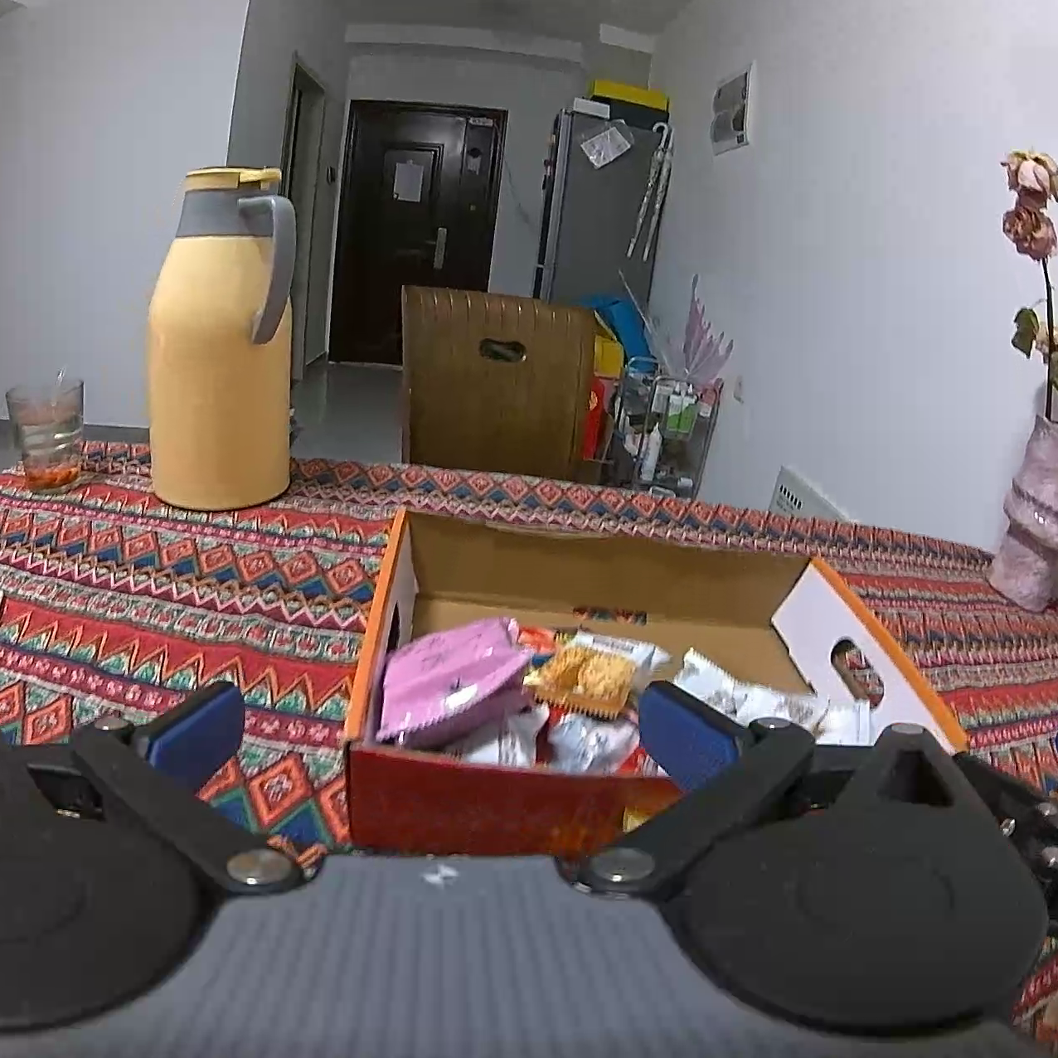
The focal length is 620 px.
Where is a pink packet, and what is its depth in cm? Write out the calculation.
Pixel: (454, 681)
Opposite edges: (381, 713), (526, 649)
Size in pixels = sqrt((526 - 381)^2 + (713 - 649)^2) = 158 px
Actual size: about 6.8 cm
Distance from the camera = focal length * actual size / size in pixels = 620 * 6.8 / 158 = 26.7 cm
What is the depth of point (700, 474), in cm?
209.9
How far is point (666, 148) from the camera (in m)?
2.46
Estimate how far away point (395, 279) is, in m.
4.50
